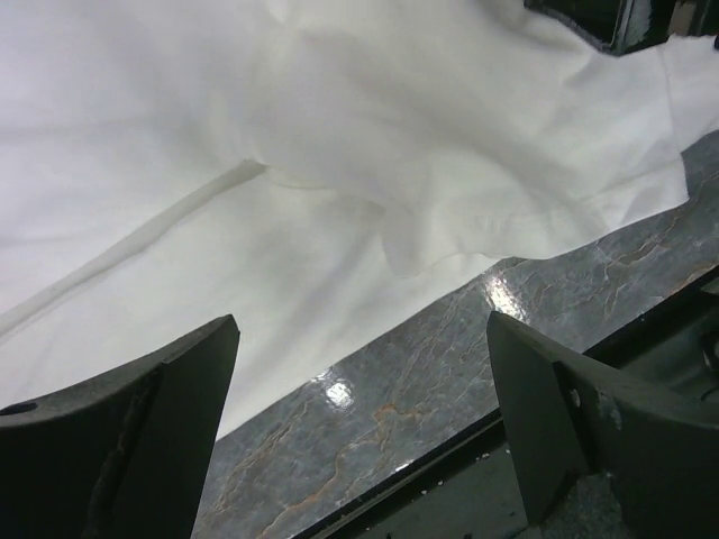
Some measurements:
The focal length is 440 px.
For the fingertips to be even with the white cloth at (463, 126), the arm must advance 0.114 m.
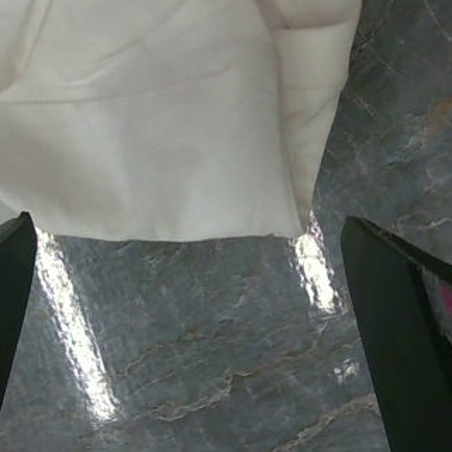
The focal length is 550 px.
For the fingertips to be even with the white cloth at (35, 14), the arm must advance 0.110 m.
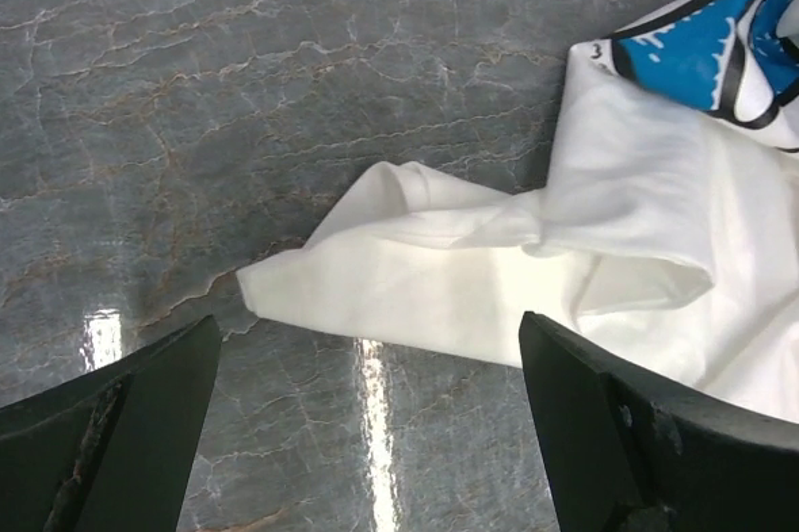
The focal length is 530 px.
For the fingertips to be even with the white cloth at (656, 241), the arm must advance 0.047 m.
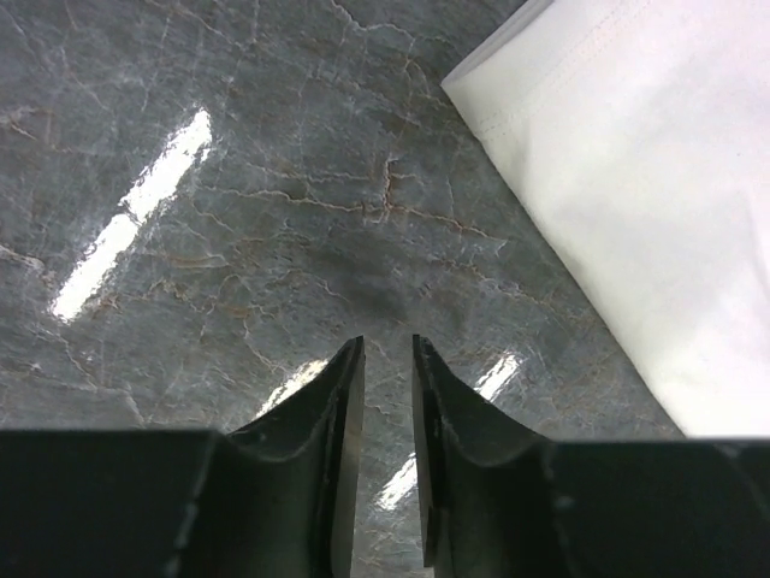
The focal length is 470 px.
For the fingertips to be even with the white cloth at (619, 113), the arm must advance 0.065 m.
